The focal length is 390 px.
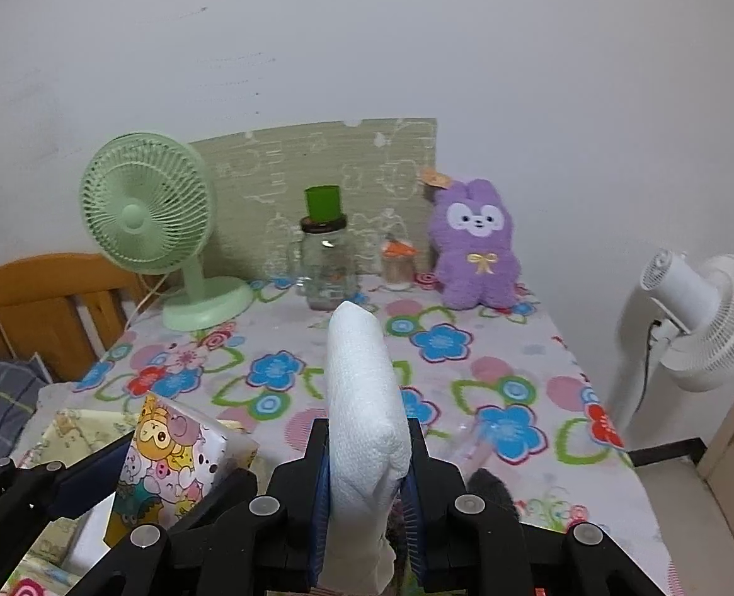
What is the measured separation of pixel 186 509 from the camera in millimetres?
113

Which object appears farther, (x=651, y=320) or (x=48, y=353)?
(x=48, y=353)

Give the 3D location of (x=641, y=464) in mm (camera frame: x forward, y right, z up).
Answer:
(1005, 956, -547)

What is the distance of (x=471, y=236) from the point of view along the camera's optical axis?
1.895 ft

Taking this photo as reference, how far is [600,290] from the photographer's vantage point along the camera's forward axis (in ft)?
2.388

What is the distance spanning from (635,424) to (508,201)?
821 millimetres

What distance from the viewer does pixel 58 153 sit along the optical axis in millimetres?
614

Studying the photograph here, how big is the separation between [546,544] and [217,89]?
0.738 metres

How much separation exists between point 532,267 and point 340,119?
1.483 feet

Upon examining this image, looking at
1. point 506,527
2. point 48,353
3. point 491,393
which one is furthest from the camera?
point 48,353

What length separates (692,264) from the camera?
2.221 feet

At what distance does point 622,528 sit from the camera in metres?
0.237

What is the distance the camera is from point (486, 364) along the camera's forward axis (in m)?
0.464

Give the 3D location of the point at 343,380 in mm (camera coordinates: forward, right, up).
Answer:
(109, -7, -24)

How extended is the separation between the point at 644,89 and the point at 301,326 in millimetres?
781

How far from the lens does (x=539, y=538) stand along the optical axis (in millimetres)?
67

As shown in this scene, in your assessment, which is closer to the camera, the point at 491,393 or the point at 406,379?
the point at 491,393

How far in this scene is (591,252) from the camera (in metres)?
0.692

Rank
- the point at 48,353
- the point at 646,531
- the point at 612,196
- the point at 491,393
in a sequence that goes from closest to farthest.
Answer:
the point at 646,531 < the point at 491,393 < the point at 612,196 < the point at 48,353

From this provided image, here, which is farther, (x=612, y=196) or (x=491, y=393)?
(x=612, y=196)

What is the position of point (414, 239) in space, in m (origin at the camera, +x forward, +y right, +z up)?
(0.707, 0.088, 0.108)

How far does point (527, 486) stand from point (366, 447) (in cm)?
28.7

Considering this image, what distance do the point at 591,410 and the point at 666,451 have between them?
107.6 cm
